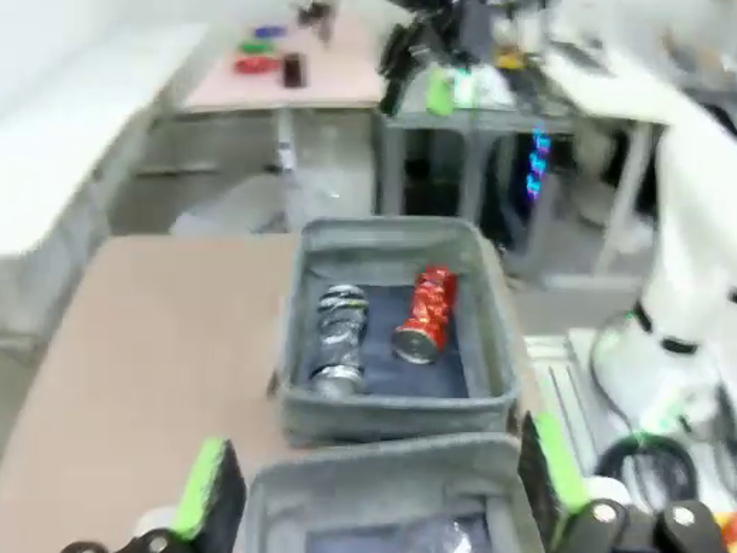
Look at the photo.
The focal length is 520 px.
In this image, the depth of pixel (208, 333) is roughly 0.60 m.
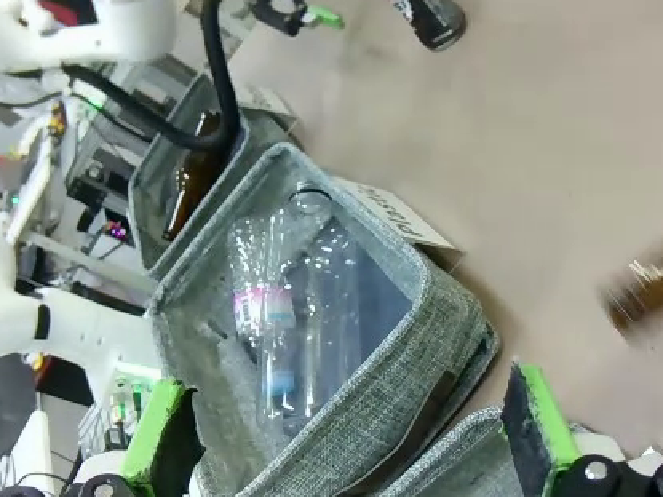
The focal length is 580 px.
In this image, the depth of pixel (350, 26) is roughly 0.71 m.
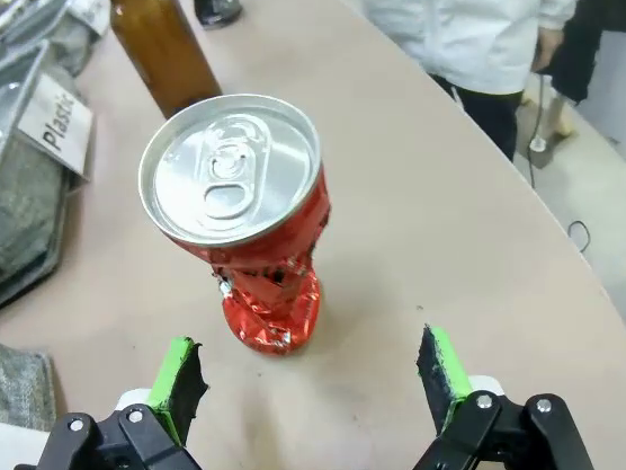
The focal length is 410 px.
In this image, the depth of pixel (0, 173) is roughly 0.21 m.
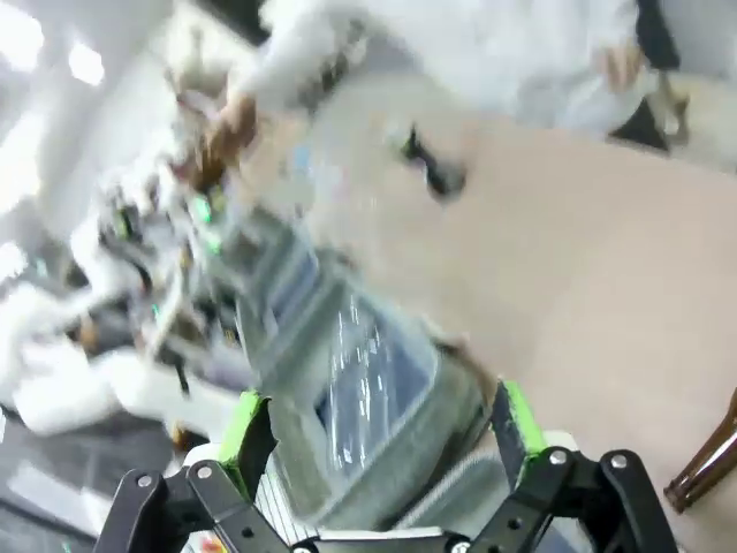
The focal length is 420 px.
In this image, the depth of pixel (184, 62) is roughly 4.28 m.
